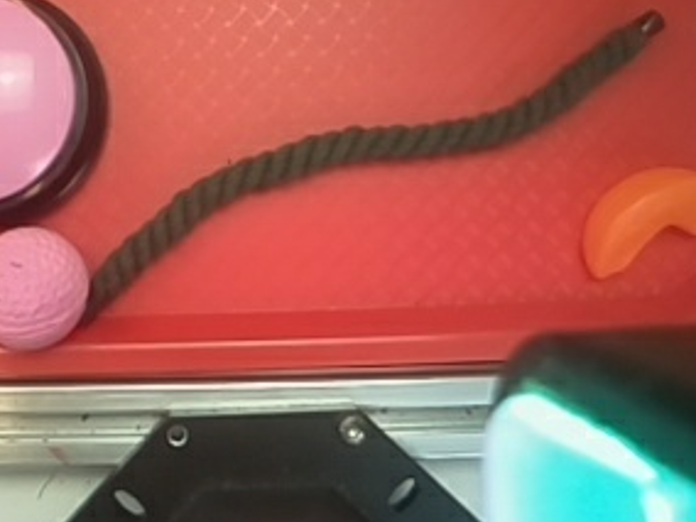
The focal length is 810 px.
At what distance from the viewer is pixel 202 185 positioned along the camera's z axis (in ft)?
0.949

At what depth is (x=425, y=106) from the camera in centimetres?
31.0

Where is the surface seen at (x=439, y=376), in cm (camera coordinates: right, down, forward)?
(3.3, 4.2, 30.9)

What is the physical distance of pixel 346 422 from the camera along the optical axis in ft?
0.927

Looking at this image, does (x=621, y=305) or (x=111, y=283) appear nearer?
(x=111, y=283)

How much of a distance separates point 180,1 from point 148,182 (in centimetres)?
6.9

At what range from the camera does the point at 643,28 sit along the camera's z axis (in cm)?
31.9

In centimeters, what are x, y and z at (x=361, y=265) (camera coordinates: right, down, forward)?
(0.5, 0.2, 30.7)

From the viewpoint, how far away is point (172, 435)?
0.277m

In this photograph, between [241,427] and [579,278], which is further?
[579,278]

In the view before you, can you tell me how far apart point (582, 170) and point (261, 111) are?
12.4 cm

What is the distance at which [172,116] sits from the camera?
290 mm

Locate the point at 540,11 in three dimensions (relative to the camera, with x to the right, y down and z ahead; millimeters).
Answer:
(75, -95, 317)

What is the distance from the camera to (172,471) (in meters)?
0.275

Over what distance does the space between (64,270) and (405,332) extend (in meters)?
0.123

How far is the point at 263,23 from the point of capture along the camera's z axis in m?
0.295

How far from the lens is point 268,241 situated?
0.983ft

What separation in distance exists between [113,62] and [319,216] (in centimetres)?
9.5

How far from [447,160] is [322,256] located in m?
0.059

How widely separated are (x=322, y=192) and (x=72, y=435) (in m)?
0.127
